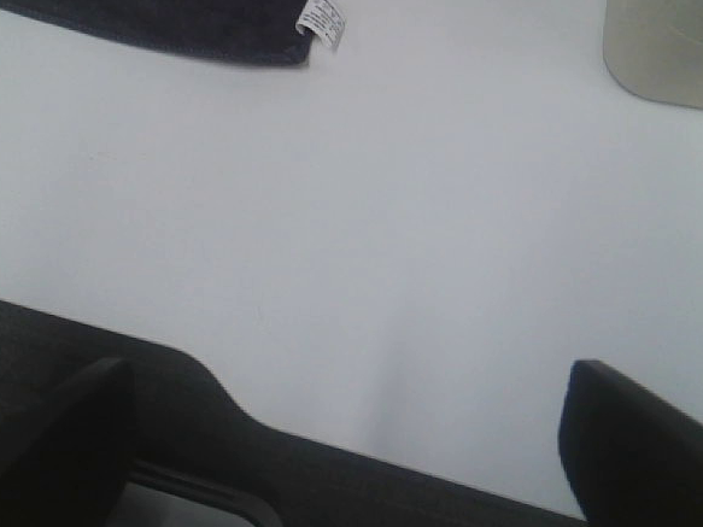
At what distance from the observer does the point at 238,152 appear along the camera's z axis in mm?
317

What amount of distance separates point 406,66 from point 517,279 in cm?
12.9

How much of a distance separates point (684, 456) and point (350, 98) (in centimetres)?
27.0

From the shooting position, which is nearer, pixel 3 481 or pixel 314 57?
pixel 3 481

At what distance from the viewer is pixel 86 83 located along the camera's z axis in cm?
32.3

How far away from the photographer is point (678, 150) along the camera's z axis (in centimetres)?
32.0

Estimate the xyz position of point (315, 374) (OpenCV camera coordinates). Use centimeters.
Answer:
(-1.8, 5.4, 29.7)

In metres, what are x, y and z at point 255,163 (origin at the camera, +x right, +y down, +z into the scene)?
(-0.051, -0.053, 0.317)

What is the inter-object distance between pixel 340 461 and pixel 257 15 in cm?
24.2

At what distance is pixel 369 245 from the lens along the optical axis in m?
0.309

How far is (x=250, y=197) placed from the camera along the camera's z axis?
12.33 inches

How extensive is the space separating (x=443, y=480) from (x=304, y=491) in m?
0.064

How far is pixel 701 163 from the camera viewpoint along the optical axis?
0.319 m

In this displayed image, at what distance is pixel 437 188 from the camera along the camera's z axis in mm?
315

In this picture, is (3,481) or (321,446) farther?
(321,446)

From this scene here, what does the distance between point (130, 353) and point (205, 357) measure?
37 mm

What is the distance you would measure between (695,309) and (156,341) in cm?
27.0

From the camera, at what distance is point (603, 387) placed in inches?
4.17

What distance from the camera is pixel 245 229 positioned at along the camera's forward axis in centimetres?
31.0

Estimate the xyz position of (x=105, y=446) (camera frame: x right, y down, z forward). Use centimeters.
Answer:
(-4.3, 3.2, 10.7)

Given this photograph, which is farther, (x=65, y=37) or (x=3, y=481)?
(x=65, y=37)
